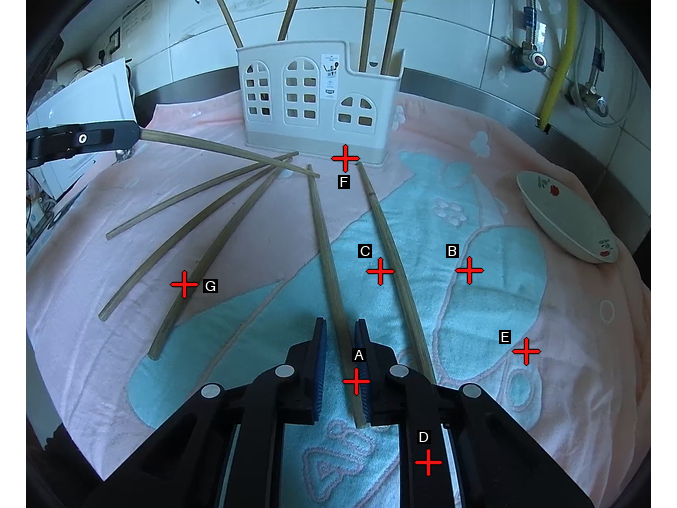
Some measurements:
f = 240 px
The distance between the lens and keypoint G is 0.139 metres.
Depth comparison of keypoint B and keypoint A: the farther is keypoint B.
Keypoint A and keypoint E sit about 0.117 metres from each other.
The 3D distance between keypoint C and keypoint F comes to 0.158 metres.
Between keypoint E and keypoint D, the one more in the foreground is keypoint D.
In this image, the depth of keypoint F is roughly 0.251 metres.
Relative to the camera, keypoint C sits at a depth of 0.155 metres.
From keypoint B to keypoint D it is 0.148 metres.
